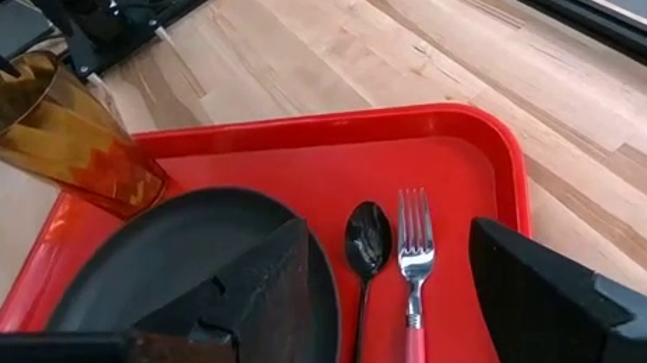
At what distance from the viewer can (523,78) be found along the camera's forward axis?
1.285 feet

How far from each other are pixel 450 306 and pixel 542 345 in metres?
0.26

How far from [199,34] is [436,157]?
37.6cm

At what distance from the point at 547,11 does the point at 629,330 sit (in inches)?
17.43

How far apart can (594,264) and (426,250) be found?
0.374 ft

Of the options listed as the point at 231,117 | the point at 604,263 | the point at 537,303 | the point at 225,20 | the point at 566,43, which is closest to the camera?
the point at 537,303

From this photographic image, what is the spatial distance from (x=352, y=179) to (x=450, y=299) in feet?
0.44

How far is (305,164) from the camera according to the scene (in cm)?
42.7

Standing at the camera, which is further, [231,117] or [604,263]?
[231,117]

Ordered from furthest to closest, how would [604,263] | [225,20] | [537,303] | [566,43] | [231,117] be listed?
[225,20] > [231,117] > [566,43] > [604,263] > [537,303]

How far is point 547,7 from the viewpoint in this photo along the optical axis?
41.9 centimetres

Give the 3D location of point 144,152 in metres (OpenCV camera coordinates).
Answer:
(-0.175, -0.029, 0.453)

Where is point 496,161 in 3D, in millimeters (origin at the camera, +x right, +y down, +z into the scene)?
(138, -16, 352)

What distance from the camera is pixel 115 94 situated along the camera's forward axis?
23.02 inches

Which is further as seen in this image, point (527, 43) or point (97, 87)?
point (97, 87)

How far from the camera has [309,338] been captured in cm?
32.7

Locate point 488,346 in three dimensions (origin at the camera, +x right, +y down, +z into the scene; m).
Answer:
(0.109, 0.109, 0.297)

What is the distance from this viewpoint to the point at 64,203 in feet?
1.62

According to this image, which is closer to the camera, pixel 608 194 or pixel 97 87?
pixel 608 194

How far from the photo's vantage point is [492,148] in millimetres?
357

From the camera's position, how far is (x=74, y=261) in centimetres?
46.2

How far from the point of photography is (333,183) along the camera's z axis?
405mm

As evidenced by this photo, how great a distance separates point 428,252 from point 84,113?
0.29 meters
